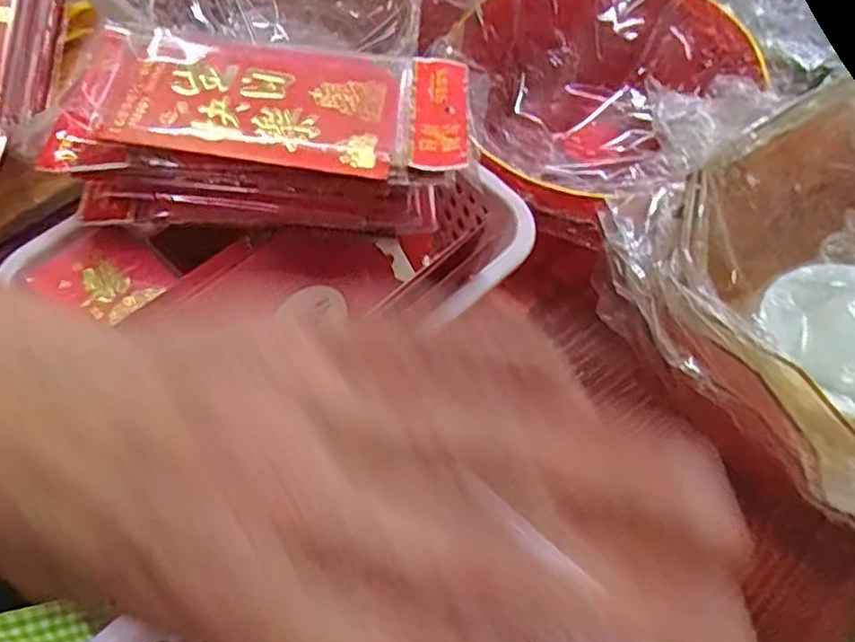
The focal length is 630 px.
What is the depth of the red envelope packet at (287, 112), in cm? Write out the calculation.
Edges: (70, 86), (469, 125)
Real span ≈ 23.3 cm
Span in the image = √((469 - 70)² + (125 - 86)²) = 401 px
Depth = focal length · real span / span in the image = 630 · 23.3 / 401 = 36.6 cm
